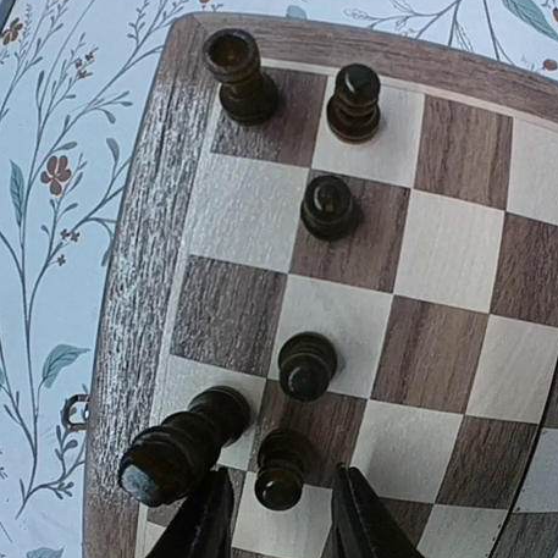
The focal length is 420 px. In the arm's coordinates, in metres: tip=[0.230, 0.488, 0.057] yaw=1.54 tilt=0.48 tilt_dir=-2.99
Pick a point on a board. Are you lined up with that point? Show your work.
Board: at (458, 307)
Going straight down, the gripper lands at: (279, 485)
Error right in the picture ≈ 0.050 m
Error up in the picture ≈ 0.043 m
Picture right, in the arm's axes = (cos(yaw), sin(yaw)) = (cos(1.54), sin(1.54)) = (0.031, 1.000)
Picture up, in the arm's axes = (-sin(yaw), cos(yaw)) = (-1.000, 0.031)
Move = error right × picture right + error up × picture up = 0.050 × (0.031, 1.000) + 0.043 × (-1.000, 0.031) = (-0.041, 0.051) m
Target = tip + move = (0.230, 0.488) + (-0.041, 0.051) = (0.189, 0.539) m
Distance to move = √((-0.041)² + 0.051²) = 0.065 m
Lined up (within 0.02 m)? 0.065 ≥ 0.02, so no
